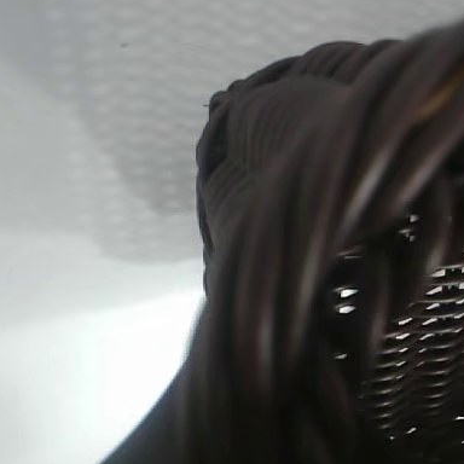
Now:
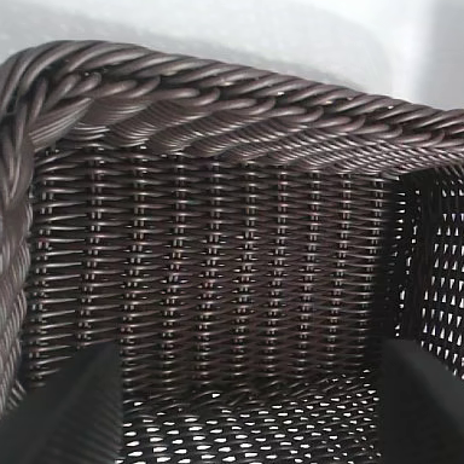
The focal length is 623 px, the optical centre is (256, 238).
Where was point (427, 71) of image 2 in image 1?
out of view
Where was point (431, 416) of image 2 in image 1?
on the gripper
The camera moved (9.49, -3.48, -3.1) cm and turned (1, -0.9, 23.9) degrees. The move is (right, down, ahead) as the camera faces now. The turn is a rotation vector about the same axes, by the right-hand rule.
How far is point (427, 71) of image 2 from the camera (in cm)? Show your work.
Same point in image 1: out of view, so can't triangulate
Depth ≈ 39.6 cm
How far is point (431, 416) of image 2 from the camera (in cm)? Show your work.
Same point in image 1: it moves with the camera, so can't triangulate
Depth ≈ 9.7 cm
